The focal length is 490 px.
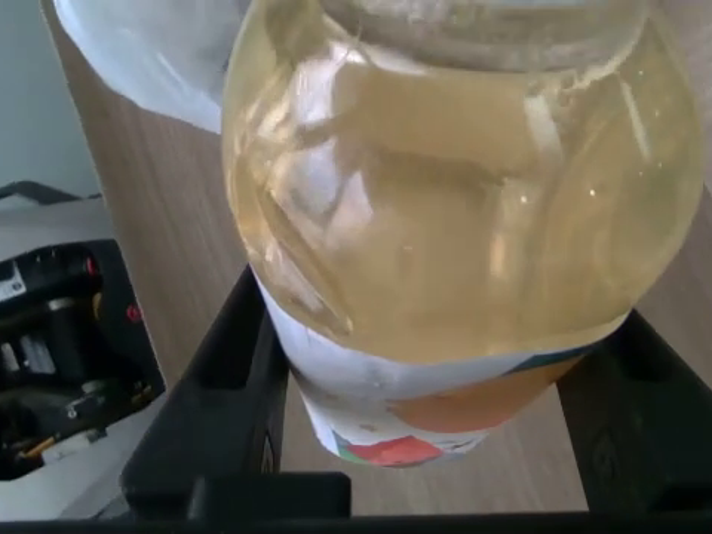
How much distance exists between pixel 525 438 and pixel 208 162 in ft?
0.983

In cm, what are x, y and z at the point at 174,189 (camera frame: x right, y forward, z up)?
(-12.7, 34.1, 5.4)

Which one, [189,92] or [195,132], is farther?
[195,132]

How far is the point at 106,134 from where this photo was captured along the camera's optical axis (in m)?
0.342

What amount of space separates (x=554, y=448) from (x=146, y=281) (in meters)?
0.305

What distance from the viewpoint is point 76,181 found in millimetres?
1052

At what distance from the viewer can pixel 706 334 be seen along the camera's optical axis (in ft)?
1.267

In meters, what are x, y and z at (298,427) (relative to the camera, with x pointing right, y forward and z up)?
(-0.038, 0.321, -0.106)

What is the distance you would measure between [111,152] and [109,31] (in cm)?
9.5

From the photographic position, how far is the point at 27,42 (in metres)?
1.112

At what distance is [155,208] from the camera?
13.19 inches

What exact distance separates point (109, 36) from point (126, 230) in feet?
0.396

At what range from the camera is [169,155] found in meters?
0.346

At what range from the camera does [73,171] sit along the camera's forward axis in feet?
3.470

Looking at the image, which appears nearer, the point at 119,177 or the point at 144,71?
the point at 144,71

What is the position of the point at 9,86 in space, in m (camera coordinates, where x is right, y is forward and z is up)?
(-0.763, 1.078, 0.398)

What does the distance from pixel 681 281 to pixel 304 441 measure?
0.330 meters

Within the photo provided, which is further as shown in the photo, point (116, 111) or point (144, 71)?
point (116, 111)

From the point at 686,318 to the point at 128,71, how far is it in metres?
0.441

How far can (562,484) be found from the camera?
1.100ft

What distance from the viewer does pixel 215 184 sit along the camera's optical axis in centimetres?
34.7
